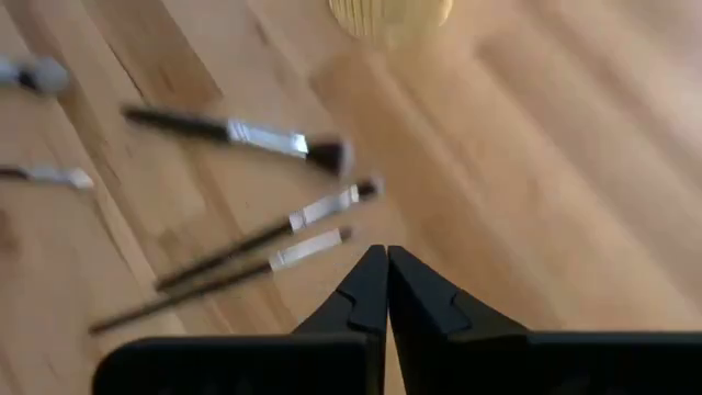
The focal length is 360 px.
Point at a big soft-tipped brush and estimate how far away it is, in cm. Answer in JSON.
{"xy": [40, 76], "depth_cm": 21.5}
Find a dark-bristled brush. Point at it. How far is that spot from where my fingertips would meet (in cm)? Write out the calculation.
Where the fingertips would meet: at (392, 258), depth ~ 10.9 cm
Dark-bristled brush: at (335, 203), depth ~ 19.6 cm
Forward = object depth - fingertip depth = 19.6 - 10.9 = 8.7 cm
Right of the fingertips ~ -2.3 cm
Down from the fingertips ~ -1.5 cm
Distance = sqrt(forward**2 + right**2 + down**2) = sqrt(8.7**2 + (-2.3)**2 + (-1.5)**2) = 9.1 cm
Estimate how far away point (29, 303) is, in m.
0.196
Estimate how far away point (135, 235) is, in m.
0.201
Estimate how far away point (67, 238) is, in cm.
20.2
